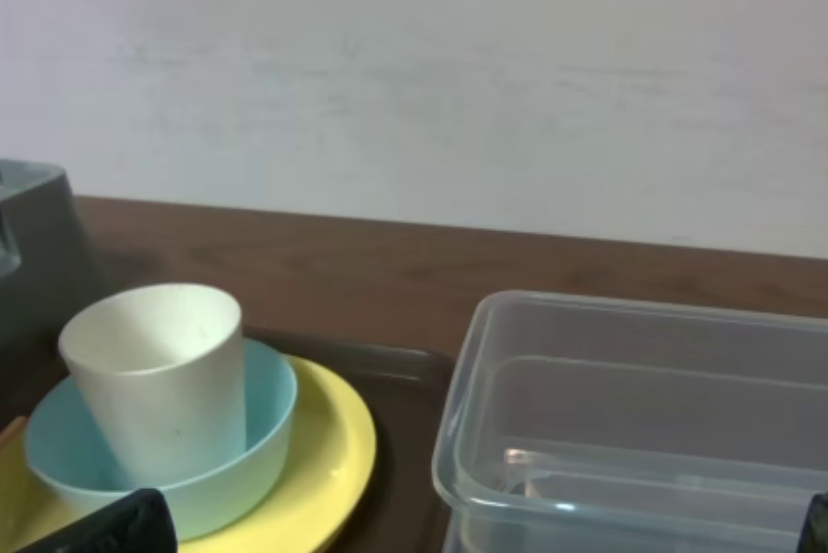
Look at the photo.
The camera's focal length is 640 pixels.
If only the left half of the picture were blacked out, would the bowl at <69, 456> be mostly blacked out too? yes
If the bowl at <69, 456> were pushed directly toward the centre of the photo, which way would it move in the image, right or left? right
